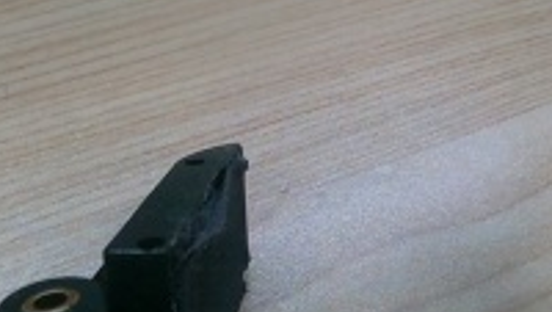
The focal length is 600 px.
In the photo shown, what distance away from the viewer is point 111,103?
0.130 metres

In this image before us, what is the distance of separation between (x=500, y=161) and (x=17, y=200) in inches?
3.82

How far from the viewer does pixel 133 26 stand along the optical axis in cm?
14.3

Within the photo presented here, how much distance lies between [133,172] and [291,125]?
3.3 cm

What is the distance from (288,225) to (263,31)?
0.052 metres

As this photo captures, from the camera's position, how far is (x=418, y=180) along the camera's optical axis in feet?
0.403

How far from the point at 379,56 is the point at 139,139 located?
0.191 feet

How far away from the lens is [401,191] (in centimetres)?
12.1

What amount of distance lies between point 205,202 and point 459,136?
0.071 metres

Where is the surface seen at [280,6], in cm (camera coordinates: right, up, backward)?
(0.1, 3.7, -14.9)

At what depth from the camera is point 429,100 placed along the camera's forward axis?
0.443 ft

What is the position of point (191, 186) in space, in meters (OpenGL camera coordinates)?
(-0.011, -0.004, -0.083)

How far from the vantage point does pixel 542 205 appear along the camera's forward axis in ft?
0.395

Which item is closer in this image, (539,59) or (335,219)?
(335,219)

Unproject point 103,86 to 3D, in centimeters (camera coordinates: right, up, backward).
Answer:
(-3.6, 1.5, -13.3)

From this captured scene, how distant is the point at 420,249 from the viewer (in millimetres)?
114

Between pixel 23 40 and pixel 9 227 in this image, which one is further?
pixel 23 40

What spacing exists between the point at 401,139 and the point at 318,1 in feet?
0.147

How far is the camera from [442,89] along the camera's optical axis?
137 millimetres

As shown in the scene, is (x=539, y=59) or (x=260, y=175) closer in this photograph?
(x=260, y=175)

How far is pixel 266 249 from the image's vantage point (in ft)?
0.370
